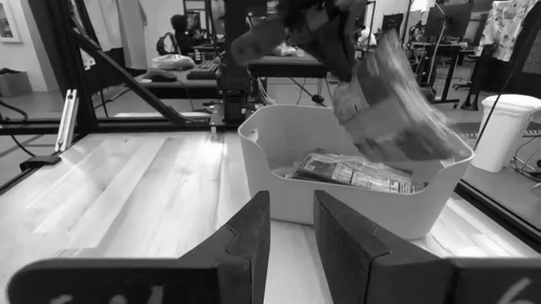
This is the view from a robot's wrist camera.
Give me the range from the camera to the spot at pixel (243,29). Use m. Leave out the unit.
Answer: 0.518
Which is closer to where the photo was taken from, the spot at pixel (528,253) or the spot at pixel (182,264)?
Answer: spot at pixel (182,264)
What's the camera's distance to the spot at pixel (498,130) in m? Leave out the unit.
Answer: 2.193
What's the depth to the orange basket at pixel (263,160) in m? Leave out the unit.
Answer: 0.330
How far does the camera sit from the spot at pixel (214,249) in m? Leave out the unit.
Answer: 0.061
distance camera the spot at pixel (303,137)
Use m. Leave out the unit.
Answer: 0.486
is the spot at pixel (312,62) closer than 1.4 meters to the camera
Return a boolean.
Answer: True
